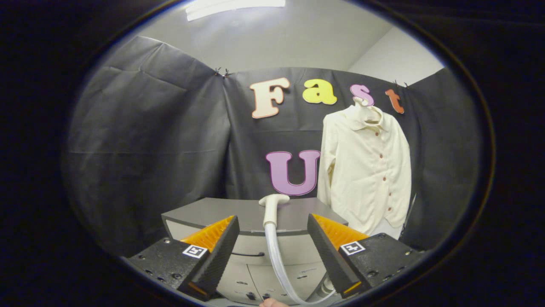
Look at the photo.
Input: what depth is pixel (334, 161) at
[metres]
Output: 0.425
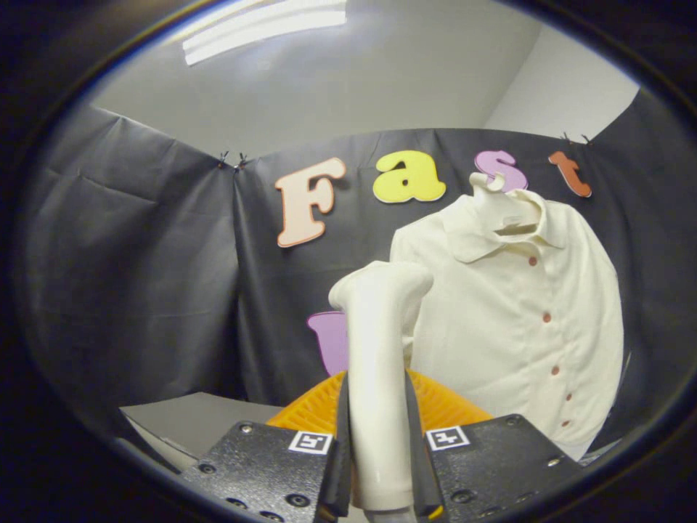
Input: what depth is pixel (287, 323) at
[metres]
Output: 0.675
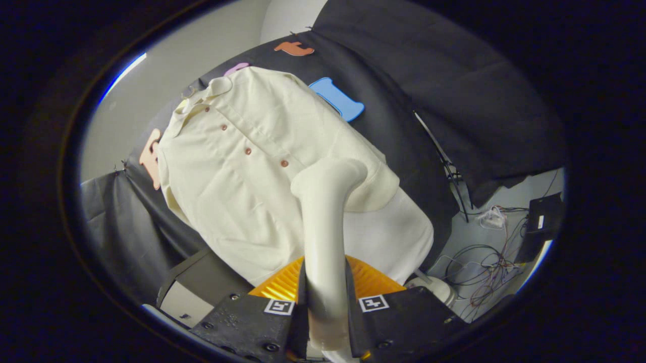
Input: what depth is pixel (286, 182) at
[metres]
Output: 0.285
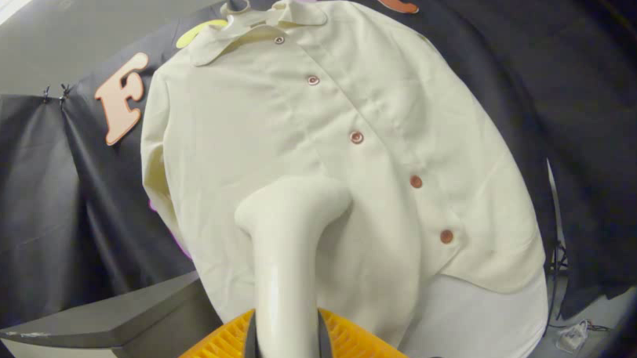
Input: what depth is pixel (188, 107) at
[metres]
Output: 0.286
